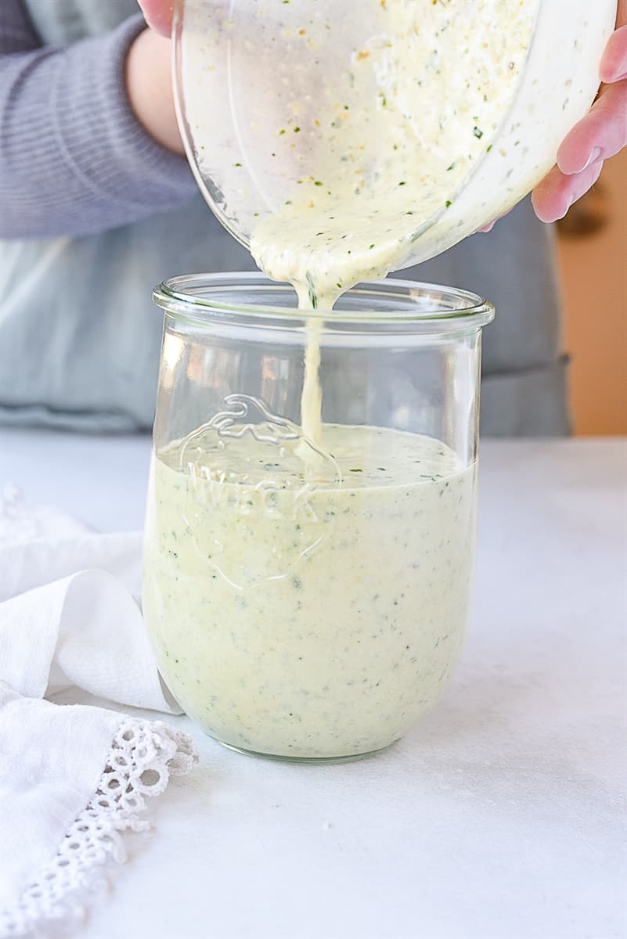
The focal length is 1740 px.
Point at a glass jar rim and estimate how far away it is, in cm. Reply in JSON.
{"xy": [347, 311], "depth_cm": 59.7}
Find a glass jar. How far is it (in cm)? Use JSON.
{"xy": [305, 517], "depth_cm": 51.7}
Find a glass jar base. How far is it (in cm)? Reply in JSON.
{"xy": [303, 760], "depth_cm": 55.1}
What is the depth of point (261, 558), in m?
0.522
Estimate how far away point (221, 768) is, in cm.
54.6
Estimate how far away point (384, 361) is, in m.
0.525
